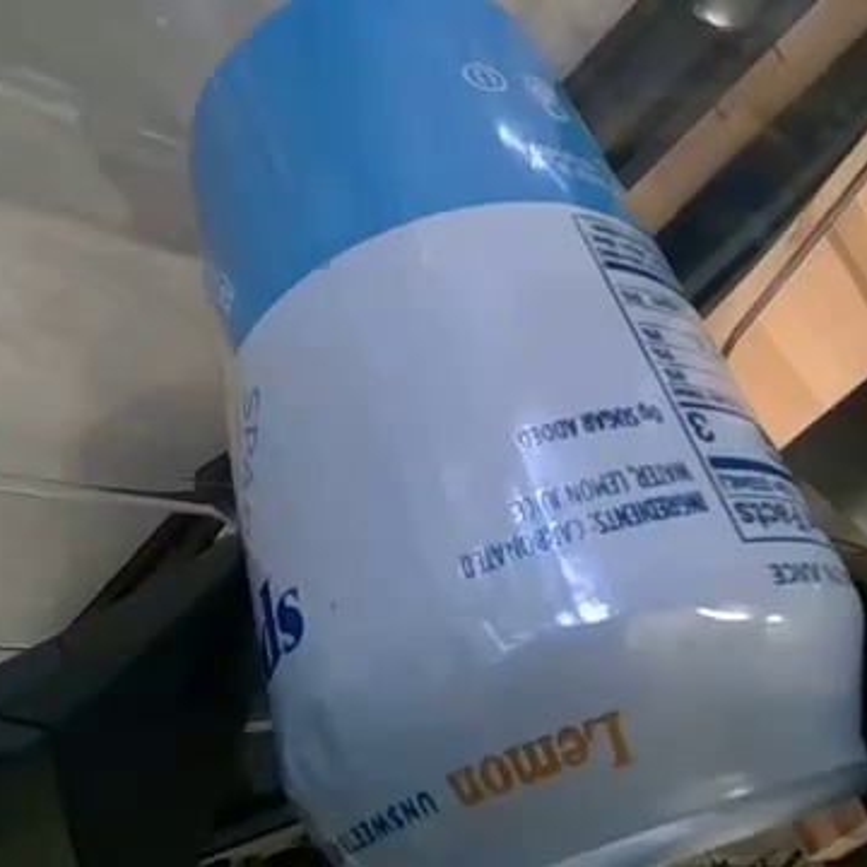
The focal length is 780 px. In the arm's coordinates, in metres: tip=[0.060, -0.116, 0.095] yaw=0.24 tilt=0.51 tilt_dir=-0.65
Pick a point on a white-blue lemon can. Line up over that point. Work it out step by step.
White-blue lemon can: at (518, 485)
Going straight down, the gripper lands at: (345, 211)
Gap right in the picture ≈ -0.010 m, ignoring height (the point only appears right of the landing spot because of the viewpoint)
Gap up in the picture ≈ 0.035 m, ignoring height (the point only appears below the landing spot because of the viewpoint)
Picture right, in the arm's axes = (cos(yaw), sin(yaw)) = (cos(0.24), sin(0.24)) = (0.971, 0.238)
Picture up, in the arm's axes = (-sin(yaw), cos(yaw)) = (-0.238, 0.971)
Move = gap right · picture right + gap up · picture up = -0.010 · (0.971, 0.238) + 0.035 · (-0.238, 0.971) = (-0.018, 0.032) m
Goal = tip + move = (0.060, -0.116) + (-0.018, 0.032) = (0.042, -0.084) m
Length of the move = √((-0.018)² + 0.032²) = 0.037 m
Lined up already (within 0.02 m)? 0.037 ≥ 0.02, so no
